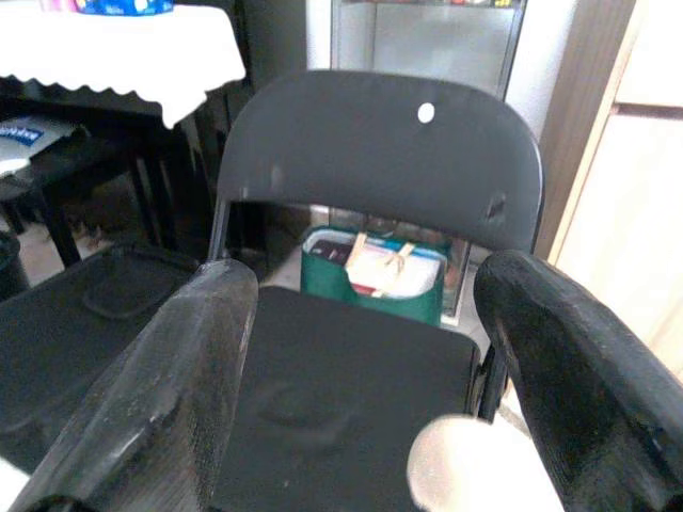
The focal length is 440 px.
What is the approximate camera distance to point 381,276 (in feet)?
3.394

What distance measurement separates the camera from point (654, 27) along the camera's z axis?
1.933 feet

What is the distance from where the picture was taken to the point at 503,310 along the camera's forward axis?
3.50 inches

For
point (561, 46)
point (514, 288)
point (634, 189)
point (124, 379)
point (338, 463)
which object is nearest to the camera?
point (124, 379)

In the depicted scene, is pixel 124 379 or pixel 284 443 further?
pixel 284 443

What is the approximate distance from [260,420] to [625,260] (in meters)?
0.681

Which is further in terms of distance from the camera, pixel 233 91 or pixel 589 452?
pixel 233 91

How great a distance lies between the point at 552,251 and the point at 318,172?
1.598 feet

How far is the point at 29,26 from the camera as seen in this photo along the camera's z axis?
813 mm

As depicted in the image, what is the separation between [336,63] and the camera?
3.302 feet

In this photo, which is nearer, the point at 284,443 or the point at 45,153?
the point at 284,443

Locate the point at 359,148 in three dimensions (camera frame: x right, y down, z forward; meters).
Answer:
(0.018, -0.140, 0.566)

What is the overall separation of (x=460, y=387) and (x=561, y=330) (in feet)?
1.768

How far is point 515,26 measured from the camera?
0.829m

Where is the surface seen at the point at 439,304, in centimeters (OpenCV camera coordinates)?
(22.2, 11.5, 103.3)

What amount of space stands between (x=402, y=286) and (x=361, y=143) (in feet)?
1.658

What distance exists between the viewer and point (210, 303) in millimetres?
74

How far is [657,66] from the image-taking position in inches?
24.07

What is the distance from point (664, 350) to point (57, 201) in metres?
1.355

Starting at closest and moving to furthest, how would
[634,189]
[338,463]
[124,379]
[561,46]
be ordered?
[124,379] → [338,463] → [634,189] → [561,46]

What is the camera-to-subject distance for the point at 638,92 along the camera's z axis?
63.5cm

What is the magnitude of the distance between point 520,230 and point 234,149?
1.286 feet

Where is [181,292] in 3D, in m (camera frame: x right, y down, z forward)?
(-0.030, 0.007, 0.079)
